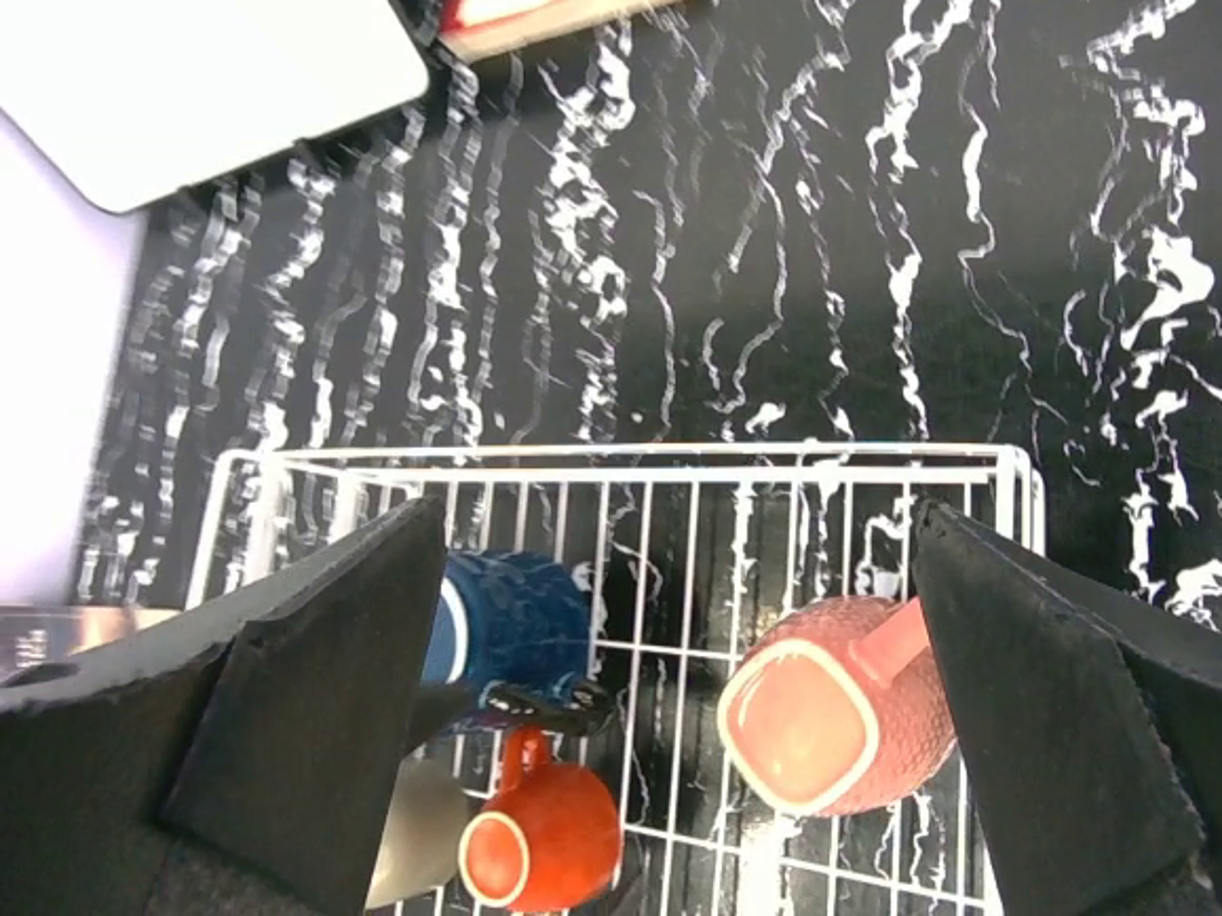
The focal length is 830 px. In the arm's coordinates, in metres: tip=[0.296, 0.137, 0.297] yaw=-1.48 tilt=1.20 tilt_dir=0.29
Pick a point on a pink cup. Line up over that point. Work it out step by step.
Pink cup: at (832, 710)
Where the gripper would land: (953, 605)
Error right in the picture: about -0.015 m
Error up in the picture: about -0.039 m
Picture right, in the arm's axes = (cos(yaw), sin(yaw)) = (cos(-1.48), sin(-1.48)) = (0.091, -0.996)
Picture up, in the arm's axes = (-sin(yaw), cos(yaw)) = (0.996, 0.091)
Move = error right * picture right + error up * picture up = -0.015 * (0.091, -0.996) + (-0.039) * (0.996, 0.091) = (-0.040, 0.011) m
Target = tip + move = (0.296, 0.137) + (-0.040, 0.011) = (0.256, 0.148) m
Distance to move = sqrt((-0.040)^2 + 0.011^2) = 0.041 m
Lined up to begin with (within 0.02 m)? 0.041 >= 0.02, so no
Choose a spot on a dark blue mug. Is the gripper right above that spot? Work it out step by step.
Dark blue mug: at (513, 615)
Where the gripper would land: (953, 605)
Error right in the picture: about -0.176 m
Error up in the picture: about -0.004 m
Picture right, in the arm's axes = (cos(yaw), sin(yaw)) = (cos(-1.48), sin(-1.48)) = (0.091, -0.996)
Picture up, in the arm's axes = (-sin(yaw), cos(yaw)) = (0.996, 0.091)
Move = error right * picture right + error up * picture up = -0.176 * (0.091, -0.996) + (-0.004) * (0.996, 0.091) = (-0.020, 0.175) m
Target = tip + move = (0.296, 0.137) + (-0.020, 0.175) = (0.276, 0.312) m
Distance to move = sqrt((-0.020)^2 + 0.175^2) = 0.176 m
Lined up (within 0.02 m)? 0.176 >= 0.02, so no
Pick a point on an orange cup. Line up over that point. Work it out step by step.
Orange cup: at (541, 847)
Where the gripper would land: (953, 605)
Error right in the picture: about -0.166 m
Error up in the picture: about -0.102 m
Picture right, in the arm's axes = (cos(yaw), sin(yaw)) = (cos(-1.48), sin(-1.48)) = (0.091, -0.996)
Picture up, in the arm's axes = (-sin(yaw), cos(yaw)) = (0.996, 0.091)
Move = error right * picture right + error up * picture up = -0.166 * (0.091, -0.996) + (-0.102) * (0.996, 0.091) = (-0.117, 0.156) m
Target = tip + move = (0.296, 0.137) + (-0.117, 0.156) = (0.179, 0.293) m
Distance to move = sqrt((-0.117)^2 + 0.156^2) = 0.195 m
Lined up to begin with (within 0.02 m)? 0.195 >= 0.02, so no
